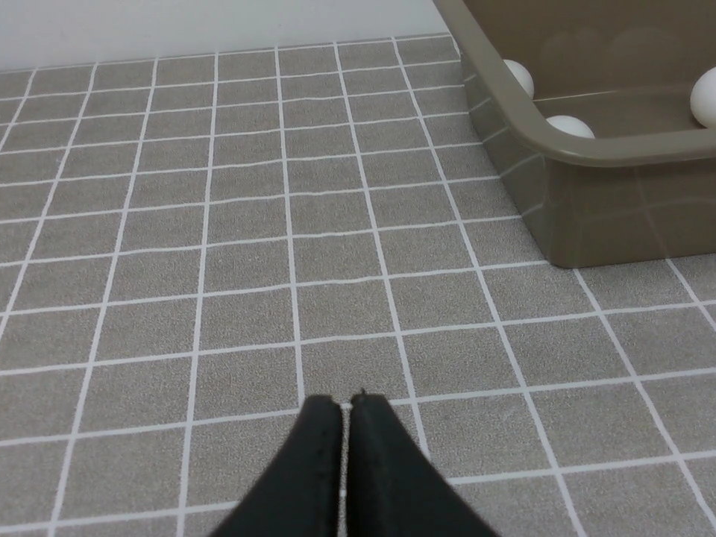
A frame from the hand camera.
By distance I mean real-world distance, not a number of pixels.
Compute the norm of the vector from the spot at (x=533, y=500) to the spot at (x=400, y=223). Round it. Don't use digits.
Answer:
seventeen centimetres
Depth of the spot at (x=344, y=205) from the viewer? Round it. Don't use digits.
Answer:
thirty-nine centimetres
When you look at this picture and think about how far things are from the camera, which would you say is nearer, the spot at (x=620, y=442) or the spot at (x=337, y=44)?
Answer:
the spot at (x=620, y=442)
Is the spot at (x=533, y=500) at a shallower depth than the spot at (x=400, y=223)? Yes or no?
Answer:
yes
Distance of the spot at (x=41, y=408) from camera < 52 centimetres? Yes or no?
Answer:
yes
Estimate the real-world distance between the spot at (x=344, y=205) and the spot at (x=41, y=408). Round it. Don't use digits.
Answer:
nineteen centimetres
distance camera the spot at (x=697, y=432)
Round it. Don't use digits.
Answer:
twenty-seven centimetres
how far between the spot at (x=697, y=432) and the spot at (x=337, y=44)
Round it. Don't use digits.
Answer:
forty centimetres
